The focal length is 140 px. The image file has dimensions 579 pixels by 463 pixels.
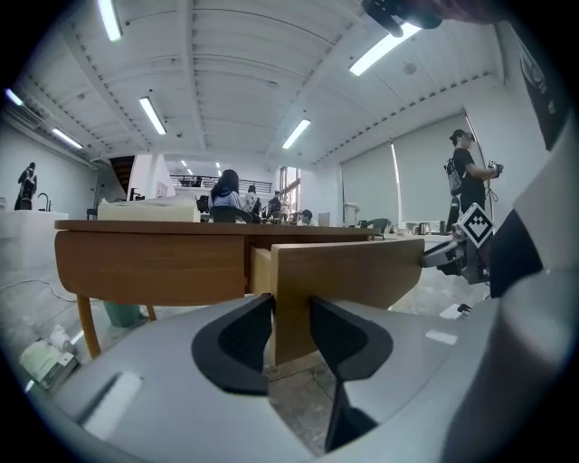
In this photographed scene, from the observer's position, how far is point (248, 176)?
5640 millimetres

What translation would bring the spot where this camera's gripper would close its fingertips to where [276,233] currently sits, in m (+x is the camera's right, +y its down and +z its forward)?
(-0.028, -0.045, 0.110)

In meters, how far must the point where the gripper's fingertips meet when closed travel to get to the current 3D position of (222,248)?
0.14

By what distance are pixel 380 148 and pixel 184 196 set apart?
4.08 meters

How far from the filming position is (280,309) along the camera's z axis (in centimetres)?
7.8

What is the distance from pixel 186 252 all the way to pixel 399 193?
11.679 feet

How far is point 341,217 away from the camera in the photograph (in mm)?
4076

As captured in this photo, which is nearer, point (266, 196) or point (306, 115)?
point (306, 115)

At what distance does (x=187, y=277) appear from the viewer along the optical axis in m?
0.17

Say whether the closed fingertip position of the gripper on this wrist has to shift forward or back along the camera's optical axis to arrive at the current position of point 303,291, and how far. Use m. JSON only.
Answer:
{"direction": "back", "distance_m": 0.026}

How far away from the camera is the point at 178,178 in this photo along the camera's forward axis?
17.133 ft

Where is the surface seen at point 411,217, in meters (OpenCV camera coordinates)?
(2.541, -0.226, 2.283)

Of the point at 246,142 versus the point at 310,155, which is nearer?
the point at 246,142

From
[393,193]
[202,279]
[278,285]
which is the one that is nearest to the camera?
[278,285]

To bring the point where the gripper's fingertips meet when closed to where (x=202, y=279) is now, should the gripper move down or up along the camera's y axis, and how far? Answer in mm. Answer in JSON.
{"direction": "down", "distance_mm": 26}

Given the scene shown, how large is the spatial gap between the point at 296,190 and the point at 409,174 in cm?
441.6

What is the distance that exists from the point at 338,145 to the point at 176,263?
4.62 meters

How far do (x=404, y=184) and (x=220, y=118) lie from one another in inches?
172.10

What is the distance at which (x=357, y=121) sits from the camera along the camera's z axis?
2.52m

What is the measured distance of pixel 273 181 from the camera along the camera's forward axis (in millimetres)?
6022

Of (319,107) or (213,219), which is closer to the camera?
(213,219)

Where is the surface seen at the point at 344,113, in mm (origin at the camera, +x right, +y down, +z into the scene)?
(1204, -2505, 2336)

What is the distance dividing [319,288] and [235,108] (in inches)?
138.13

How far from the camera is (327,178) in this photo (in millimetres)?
4432

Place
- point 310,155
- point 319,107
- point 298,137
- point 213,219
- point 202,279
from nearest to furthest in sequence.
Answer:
point 202,279 → point 213,219 → point 319,107 → point 298,137 → point 310,155

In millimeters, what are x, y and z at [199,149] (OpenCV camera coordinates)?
(-2652, -2343, 3308)

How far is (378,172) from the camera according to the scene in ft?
9.57
